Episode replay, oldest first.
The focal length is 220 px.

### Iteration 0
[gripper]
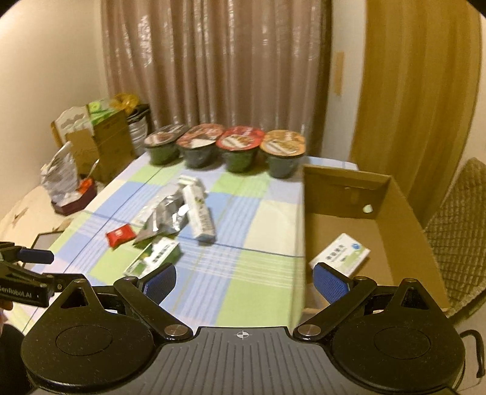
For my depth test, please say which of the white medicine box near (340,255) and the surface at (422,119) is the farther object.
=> The surface at (422,119)
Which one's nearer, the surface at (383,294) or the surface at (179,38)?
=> The surface at (383,294)

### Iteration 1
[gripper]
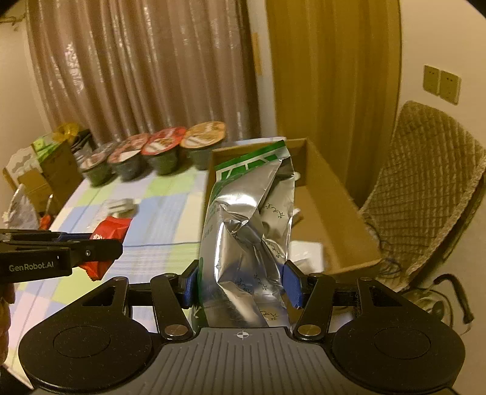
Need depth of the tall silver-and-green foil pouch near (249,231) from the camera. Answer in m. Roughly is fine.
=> About 0.12m
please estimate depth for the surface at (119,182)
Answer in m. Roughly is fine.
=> About 0.69m
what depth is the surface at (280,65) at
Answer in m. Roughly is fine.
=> About 0.61m
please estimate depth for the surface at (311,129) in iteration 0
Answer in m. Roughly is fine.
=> About 1.49m
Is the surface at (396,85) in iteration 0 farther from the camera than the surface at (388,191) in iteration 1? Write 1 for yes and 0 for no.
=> 0
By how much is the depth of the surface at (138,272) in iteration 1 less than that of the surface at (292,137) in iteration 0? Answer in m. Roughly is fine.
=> 0.28m
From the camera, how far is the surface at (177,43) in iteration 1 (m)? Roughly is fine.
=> About 1.18m
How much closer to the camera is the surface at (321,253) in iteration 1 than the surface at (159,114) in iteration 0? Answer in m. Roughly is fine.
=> 1.29m
